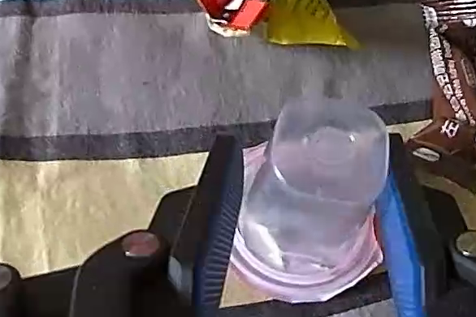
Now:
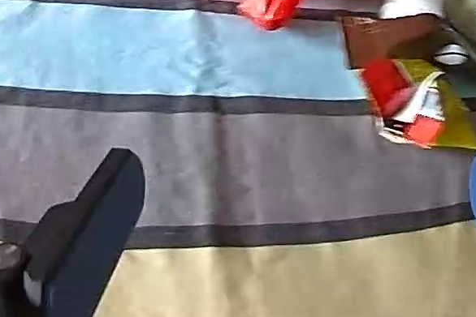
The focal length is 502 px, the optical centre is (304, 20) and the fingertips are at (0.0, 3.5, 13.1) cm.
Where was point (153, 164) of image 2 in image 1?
out of view
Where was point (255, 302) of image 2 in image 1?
[35, 225]
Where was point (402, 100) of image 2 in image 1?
out of view
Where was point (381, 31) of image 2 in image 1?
out of view
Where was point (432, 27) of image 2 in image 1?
out of view
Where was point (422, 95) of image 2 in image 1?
out of view
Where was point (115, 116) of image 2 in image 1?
out of view
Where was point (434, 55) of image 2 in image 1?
out of view
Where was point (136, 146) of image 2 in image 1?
out of view
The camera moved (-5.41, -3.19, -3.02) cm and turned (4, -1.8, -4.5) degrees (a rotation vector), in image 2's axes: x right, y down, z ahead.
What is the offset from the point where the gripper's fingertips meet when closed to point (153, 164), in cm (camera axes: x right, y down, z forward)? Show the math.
In image 1: out of view, so can't triangulate
Estimated depth ~ 15.8 cm
Right of the camera ~ -5.1 cm
Down from the camera ~ 4.8 cm
Offset = (right, down, depth) - fingertips = (-5.1, 4.8, 15.8) - (0.0, 3.5, 13.1) = (-5.1, 1.3, 2.7) cm
Between the fingers? no
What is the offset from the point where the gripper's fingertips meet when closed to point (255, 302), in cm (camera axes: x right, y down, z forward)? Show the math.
In image 1: (35, 225)
Lens distortion: too large to triangulate
Estimated depth ~ 13.5 cm
Right of the camera ~ -1.5 cm
Down from the camera ~ 8.6 cm
Offset = (right, down, depth) - fingertips = (-1.5, 8.6, 13.5) - (0.0, 3.5, 13.1) = (-1.5, 5.1, 0.4) cm
Between the fingers? no
